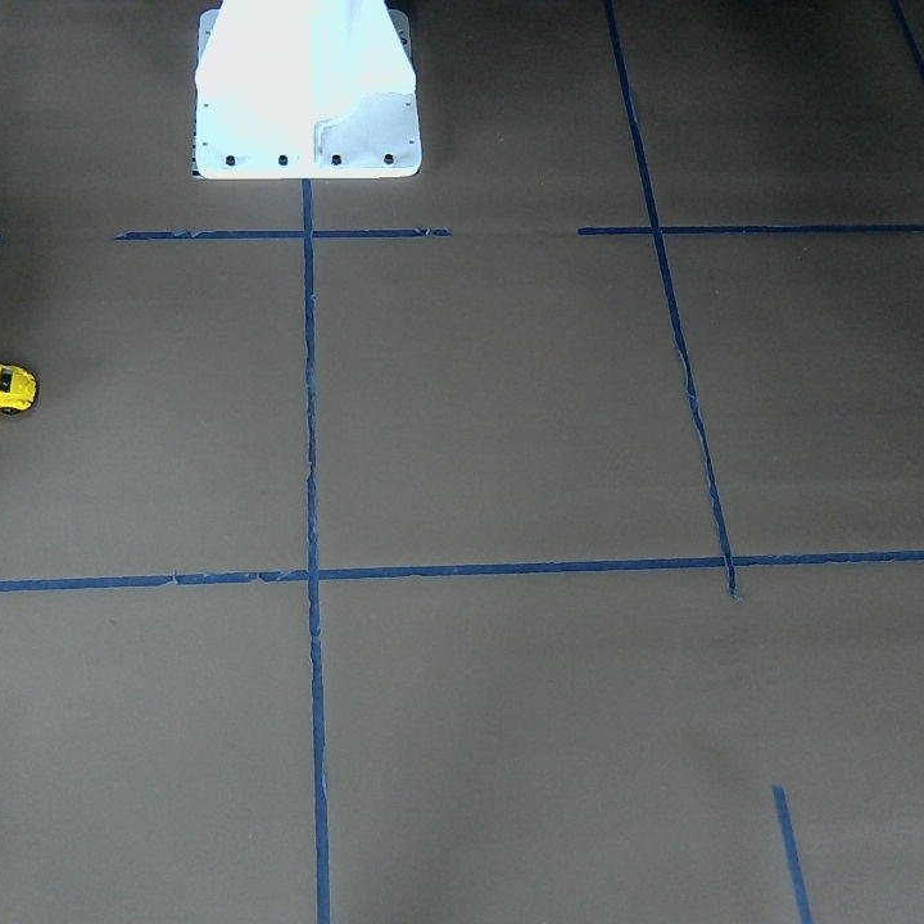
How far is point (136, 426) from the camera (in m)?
0.886
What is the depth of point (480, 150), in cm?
106.1
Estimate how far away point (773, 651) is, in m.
0.820
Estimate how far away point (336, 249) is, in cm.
98.6
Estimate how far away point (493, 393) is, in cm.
92.2
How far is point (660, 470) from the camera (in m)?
0.891
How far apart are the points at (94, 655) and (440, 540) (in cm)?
33.3
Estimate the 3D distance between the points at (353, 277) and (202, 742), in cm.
50.4
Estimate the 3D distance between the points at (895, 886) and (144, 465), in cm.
76.4
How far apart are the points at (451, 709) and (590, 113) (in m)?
0.737
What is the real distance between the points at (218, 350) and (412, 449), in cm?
22.9
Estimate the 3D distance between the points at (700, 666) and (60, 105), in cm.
94.2
